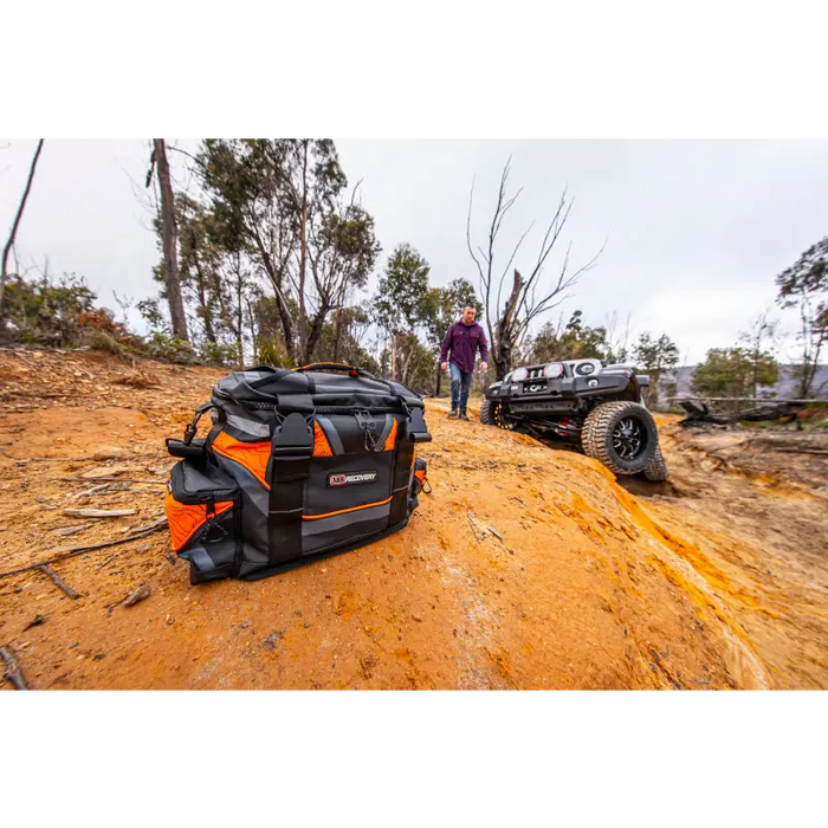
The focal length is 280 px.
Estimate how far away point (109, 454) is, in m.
1.989
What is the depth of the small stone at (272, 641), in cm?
88.2
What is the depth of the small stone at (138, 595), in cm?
95.6
